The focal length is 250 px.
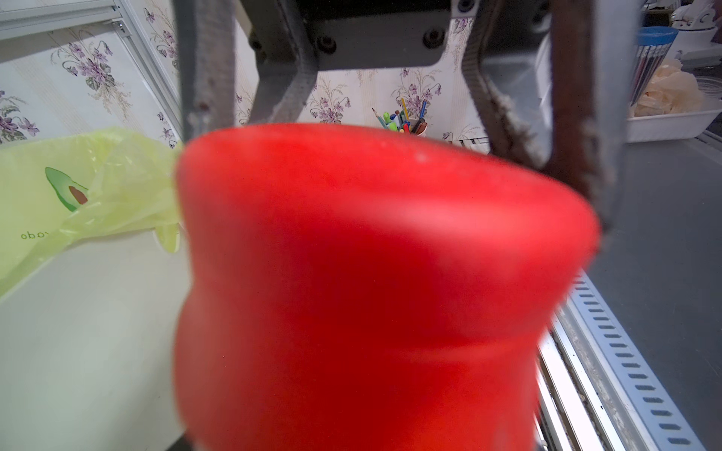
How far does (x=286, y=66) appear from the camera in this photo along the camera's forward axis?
9.1 cm

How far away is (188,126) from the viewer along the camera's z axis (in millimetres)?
67

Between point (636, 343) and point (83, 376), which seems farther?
point (636, 343)

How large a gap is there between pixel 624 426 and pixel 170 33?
1008 millimetres

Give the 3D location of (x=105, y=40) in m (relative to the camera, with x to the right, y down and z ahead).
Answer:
(-0.546, -0.371, 0.550)

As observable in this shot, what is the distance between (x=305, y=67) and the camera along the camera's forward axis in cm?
9.7

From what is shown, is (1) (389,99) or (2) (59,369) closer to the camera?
(2) (59,369)

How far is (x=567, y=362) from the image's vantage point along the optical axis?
0.316 metres

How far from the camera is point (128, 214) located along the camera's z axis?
12.8 centimetres

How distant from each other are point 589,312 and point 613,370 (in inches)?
2.80

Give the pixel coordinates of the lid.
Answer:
(371, 273)

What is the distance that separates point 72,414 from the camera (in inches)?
3.59

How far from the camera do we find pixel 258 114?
8.2 centimetres

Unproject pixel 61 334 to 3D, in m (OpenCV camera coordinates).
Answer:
(-0.100, 0.035, 0.086)

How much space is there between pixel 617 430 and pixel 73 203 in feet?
1.880

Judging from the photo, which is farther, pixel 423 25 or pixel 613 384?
pixel 613 384

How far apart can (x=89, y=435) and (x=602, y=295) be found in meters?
0.528

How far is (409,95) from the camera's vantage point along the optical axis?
2.163 ft
